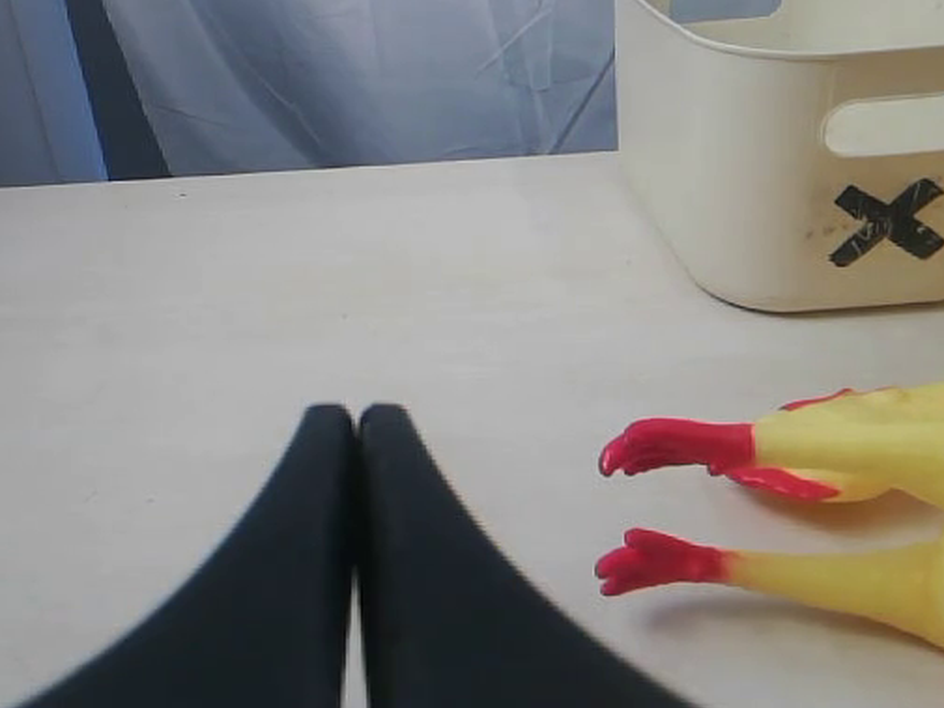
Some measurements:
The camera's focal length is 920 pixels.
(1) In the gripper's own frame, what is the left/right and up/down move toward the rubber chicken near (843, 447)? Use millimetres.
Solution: Shift 188 mm to the right and 135 mm down.
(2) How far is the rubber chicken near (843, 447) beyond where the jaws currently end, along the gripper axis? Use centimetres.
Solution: 20.5 cm from the fingertips.
